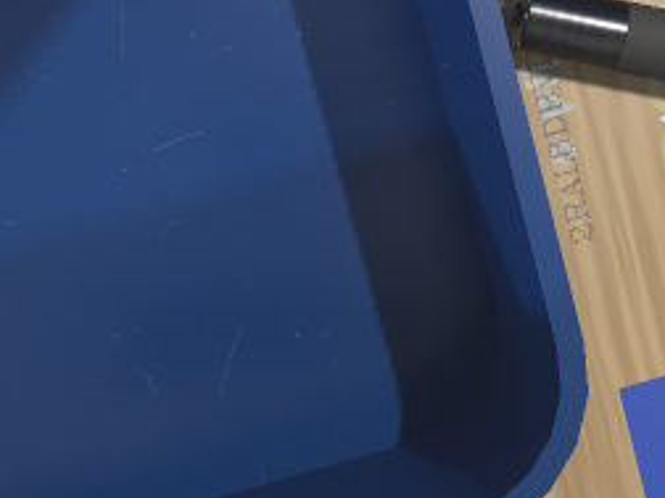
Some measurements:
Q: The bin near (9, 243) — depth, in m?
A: About 0.240 m.
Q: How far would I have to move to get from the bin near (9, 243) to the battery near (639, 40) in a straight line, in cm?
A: approx 13.3 cm
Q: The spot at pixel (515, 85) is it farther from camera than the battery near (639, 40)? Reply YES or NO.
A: NO
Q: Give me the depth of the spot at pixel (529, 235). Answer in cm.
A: It's roughly 18.8 cm from the lens.
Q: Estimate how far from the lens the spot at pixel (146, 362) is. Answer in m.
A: 0.243 m, roughly.
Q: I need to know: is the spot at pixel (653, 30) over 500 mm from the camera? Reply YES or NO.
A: NO
